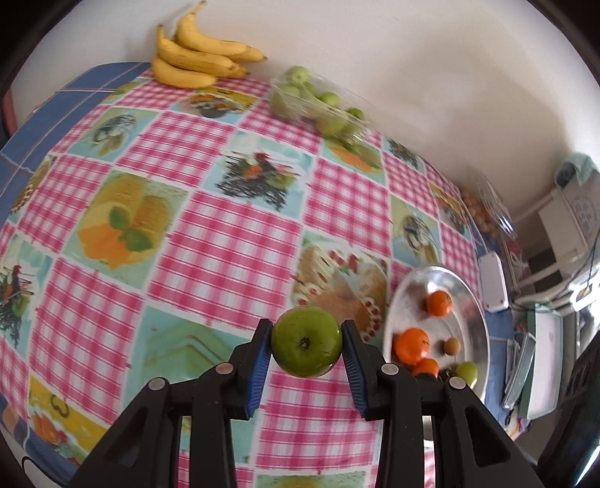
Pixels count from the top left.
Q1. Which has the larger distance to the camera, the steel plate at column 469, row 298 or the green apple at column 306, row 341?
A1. the steel plate

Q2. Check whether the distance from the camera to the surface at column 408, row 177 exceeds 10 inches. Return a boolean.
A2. true

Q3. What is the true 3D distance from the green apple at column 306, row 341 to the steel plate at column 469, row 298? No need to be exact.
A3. 32 centimeters

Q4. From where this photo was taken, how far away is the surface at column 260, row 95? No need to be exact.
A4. 34 centimeters

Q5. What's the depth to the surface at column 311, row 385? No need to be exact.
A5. 19 centimeters

